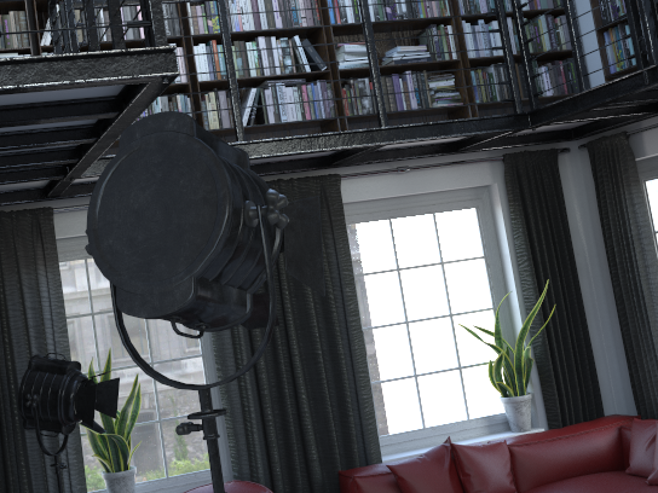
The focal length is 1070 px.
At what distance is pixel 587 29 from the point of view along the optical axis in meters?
7.18

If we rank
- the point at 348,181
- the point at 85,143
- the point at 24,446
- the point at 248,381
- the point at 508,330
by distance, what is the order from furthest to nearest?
the point at 508,330
the point at 348,181
the point at 248,381
the point at 24,446
the point at 85,143

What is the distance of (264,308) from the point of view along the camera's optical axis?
7.17 ft

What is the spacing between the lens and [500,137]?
6598 millimetres

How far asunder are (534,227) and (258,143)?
2.32m

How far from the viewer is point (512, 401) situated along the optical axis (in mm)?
7070

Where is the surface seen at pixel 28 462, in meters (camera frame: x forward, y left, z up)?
(5.94, 1.67, -1.20)

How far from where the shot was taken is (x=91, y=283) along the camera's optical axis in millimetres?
6359

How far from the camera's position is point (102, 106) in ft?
12.4

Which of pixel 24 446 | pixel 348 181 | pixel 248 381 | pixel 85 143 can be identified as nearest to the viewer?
pixel 85 143

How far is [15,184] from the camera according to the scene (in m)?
5.78

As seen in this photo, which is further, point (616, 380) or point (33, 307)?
point (616, 380)

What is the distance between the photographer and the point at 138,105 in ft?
11.9

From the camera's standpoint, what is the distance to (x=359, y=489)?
20.7 ft

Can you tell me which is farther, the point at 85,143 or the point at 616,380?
the point at 616,380

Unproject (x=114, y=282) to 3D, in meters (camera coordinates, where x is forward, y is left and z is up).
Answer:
(1.91, 0.39, -0.06)

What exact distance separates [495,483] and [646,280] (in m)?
1.61

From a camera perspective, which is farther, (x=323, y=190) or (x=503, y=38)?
(x=323, y=190)

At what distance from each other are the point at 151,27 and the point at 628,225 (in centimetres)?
442

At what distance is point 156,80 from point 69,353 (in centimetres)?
320

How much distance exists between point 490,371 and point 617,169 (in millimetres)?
1523

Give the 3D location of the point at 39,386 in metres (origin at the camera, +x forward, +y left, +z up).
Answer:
(5.31, 1.44, -0.70)

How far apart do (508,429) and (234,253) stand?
5.62 metres
